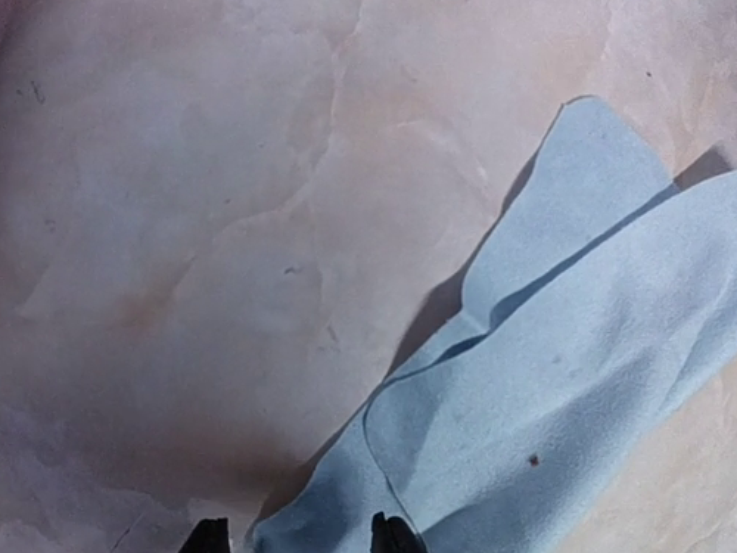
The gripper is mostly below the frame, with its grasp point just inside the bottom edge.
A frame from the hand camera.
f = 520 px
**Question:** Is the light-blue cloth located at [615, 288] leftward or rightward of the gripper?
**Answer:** right

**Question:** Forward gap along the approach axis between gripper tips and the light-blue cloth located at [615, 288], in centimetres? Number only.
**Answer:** 3.1

